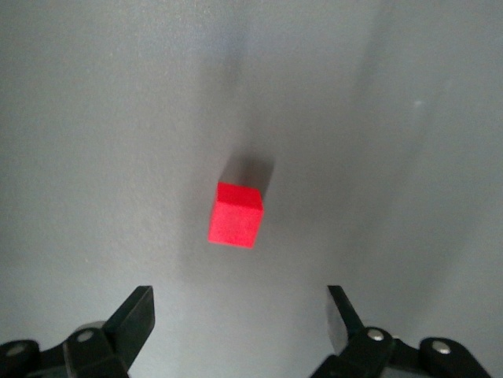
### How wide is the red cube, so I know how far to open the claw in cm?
approx. 3.6 cm

